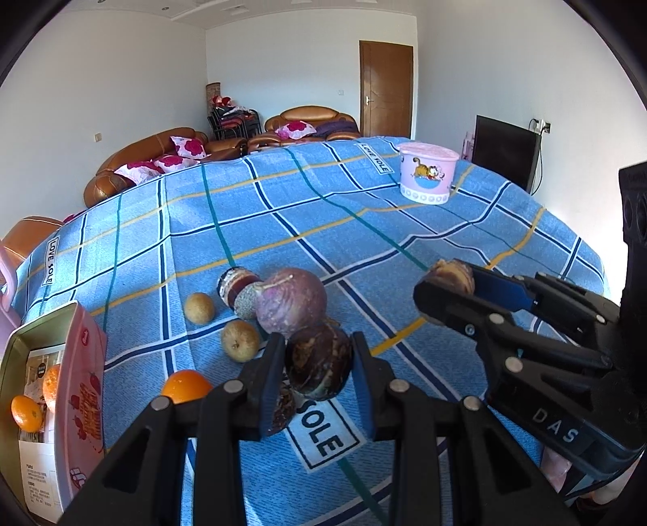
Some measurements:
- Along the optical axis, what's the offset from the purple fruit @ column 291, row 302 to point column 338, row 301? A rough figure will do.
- Just about 5 cm.
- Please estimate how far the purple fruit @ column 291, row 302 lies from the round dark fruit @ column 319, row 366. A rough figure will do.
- I get 5 cm.
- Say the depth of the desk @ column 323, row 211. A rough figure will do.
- I'd estimate 32 cm.
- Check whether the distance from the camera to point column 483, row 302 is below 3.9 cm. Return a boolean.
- False
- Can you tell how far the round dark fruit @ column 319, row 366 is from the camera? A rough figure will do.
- 10 cm, roughly.
